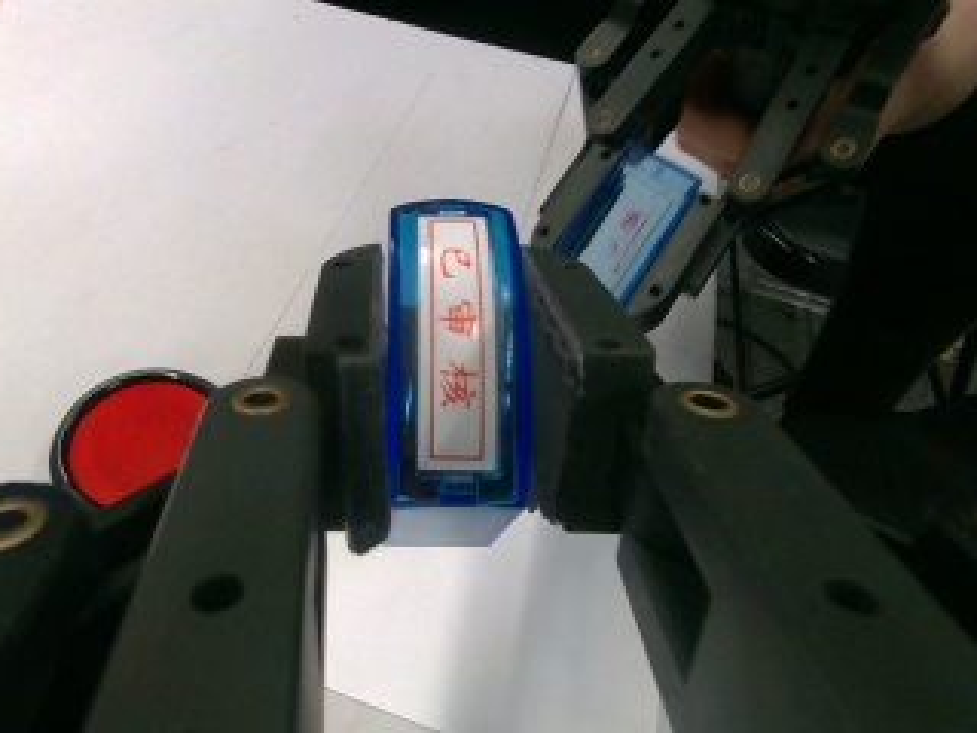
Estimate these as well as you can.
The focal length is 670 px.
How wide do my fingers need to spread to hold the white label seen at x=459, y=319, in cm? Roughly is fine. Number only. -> 1
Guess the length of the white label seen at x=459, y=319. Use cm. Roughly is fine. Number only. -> 4
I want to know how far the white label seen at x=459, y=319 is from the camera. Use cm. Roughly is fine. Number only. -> 10
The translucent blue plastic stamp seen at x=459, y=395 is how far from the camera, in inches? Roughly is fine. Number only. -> 4
